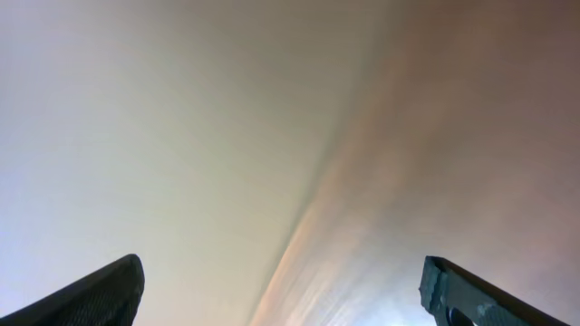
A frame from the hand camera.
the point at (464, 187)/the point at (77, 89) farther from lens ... The point at (77, 89).
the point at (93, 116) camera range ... 473 millimetres.
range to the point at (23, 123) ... 450 millimetres.
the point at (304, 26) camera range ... 486 millimetres.
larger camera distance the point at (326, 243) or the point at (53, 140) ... The point at (326, 243).
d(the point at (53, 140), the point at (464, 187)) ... 611 millimetres.
